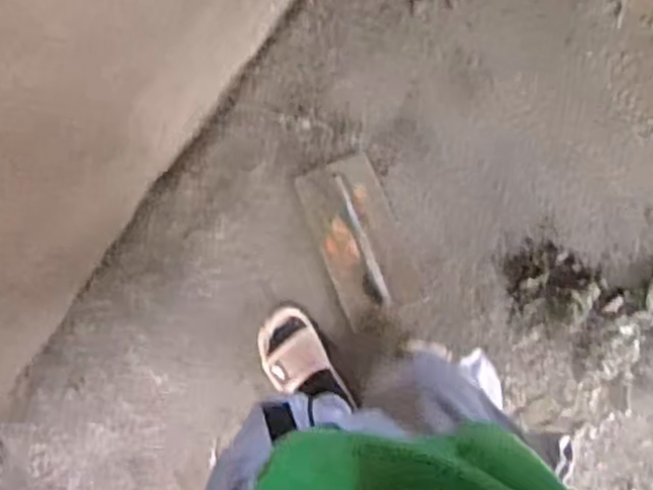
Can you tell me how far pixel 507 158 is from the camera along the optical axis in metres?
1.446

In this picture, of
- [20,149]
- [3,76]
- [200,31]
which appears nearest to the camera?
[3,76]

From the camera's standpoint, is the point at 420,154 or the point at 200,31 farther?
the point at 420,154

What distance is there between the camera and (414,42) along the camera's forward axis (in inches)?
57.89

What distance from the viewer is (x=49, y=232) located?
1158 millimetres

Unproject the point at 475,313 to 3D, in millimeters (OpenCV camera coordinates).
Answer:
(277, 125, 1415)

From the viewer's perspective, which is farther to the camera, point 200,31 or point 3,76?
point 200,31

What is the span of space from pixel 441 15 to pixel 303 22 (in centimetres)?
26.5

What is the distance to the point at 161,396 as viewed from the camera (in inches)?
55.49

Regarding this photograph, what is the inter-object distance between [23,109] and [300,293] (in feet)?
2.143

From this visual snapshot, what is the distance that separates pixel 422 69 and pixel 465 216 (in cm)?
29.5

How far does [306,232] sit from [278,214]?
6.5 cm

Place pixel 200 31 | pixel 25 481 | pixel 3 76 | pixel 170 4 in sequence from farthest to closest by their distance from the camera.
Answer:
pixel 25 481, pixel 200 31, pixel 170 4, pixel 3 76

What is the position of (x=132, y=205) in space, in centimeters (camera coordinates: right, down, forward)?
(-34.7, -7.2, 141.1)

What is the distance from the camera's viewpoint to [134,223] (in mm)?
1449

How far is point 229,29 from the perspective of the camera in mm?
1292

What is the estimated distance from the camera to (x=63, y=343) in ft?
4.680

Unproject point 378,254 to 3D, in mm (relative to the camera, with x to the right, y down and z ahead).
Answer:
(99, 15, 1423)

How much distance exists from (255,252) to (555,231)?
556 mm

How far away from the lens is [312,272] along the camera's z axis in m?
1.413

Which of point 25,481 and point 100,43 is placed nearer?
point 100,43

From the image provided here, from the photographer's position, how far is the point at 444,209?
1.435 metres

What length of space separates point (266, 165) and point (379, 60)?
295 mm
